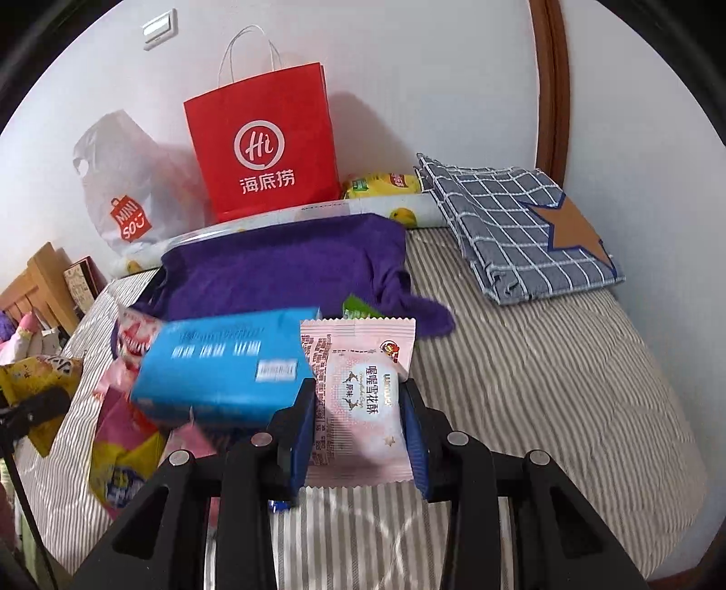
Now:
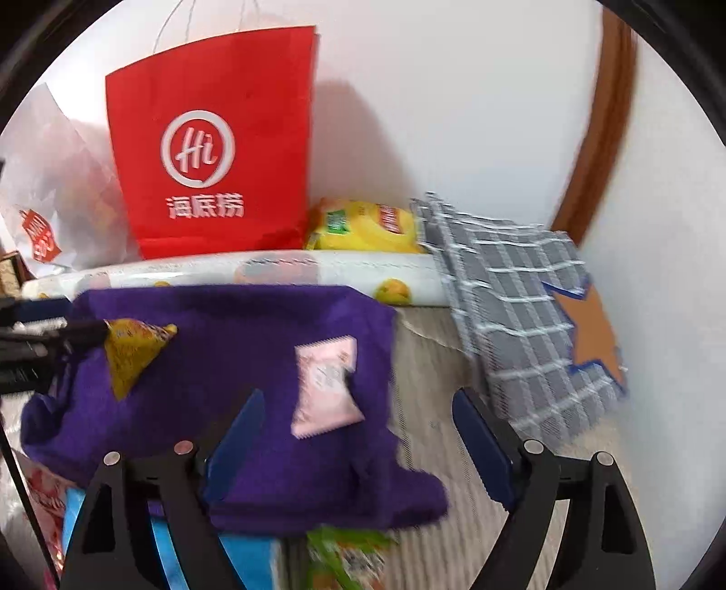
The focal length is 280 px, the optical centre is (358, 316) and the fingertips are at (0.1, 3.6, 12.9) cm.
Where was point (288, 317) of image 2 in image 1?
[331, 237]
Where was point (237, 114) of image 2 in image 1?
[283, 120]
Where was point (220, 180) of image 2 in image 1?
[277, 162]
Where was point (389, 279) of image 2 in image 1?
[398, 208]
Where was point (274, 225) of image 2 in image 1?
[317, 187]
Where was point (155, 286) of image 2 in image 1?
[235, 232]
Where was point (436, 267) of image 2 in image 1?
[433, 199]
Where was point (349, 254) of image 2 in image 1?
[369, 198]
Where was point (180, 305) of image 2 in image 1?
[254, 242]
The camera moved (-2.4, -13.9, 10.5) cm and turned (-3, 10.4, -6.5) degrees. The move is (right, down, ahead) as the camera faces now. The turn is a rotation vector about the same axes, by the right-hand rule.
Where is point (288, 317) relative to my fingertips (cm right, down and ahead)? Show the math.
Match in image 1: (331, 237)
Lens distortion: small
Corrected for the turn = (331, 237) rotated by (3, -10.4, 6.5) degrees = (288, 212)
Shift in y = 212 - 317 = -105 px
Pixels from centre = 212 - 316 = -104 px
Depth = (focal length * move down - pixels from centre * move ahead) / shift = (280 * (-13.9) - (-104) * 10.5) / (-105) = (-3892 - (-1092)) / (-105) = -2800 / (-105) = 26.7 cm
Right of the camera = (x - centre x) * depth / focal length = (288 - 358) * 26.7 / 280 = -6.7 cm
Down from the camera = (y - centre y) * depth / focal length = (317 - 316) * 26.7 / 280 = 0.1 cm
Offset = (right, down, depth) - fingertips = (-6.7, 0.1, 26.7) - (0.1, 3.6, 12.9) = (-6.8, -3.5, 13.8) cm
Would closing now pinch that exact spot? no
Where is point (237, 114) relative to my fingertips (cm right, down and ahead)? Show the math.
Match in image 1: (283, 120)
Lens distortion: too large to triangulate
Estimated depth: about 18.3 cm
Right of the camera: about -10.7 cm
Down from the camera: about -17.9 cm
Offset = (right, down, depth) - fingertips = (-10.7, -17.9, 18.3) - (0.1, 3.6, 12.9) = (-10.8, -21.5, 5.4) cm
Would closing now pinch that exact spot? no
